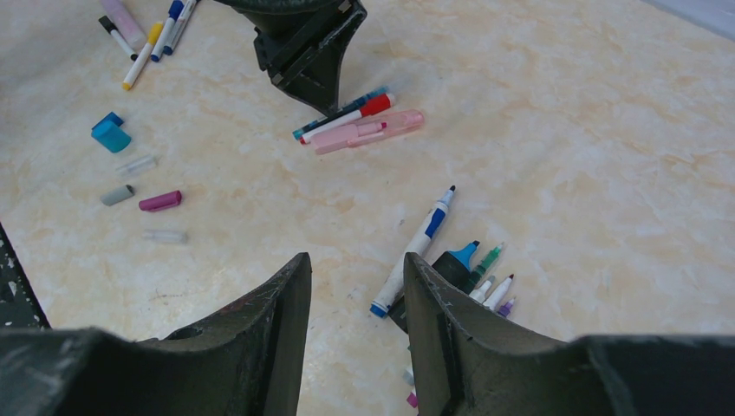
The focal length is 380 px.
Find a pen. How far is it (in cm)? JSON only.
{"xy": [437, 210], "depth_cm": 33.8}
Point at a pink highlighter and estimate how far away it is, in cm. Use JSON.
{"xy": [374, 129], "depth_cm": 39.0}
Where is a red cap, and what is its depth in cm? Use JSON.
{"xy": [379, 104], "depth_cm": 40.2}
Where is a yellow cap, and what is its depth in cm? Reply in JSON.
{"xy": [154, 34], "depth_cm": 49.0}
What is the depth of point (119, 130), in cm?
41.2
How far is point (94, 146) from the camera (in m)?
0.431
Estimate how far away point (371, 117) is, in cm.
40.8
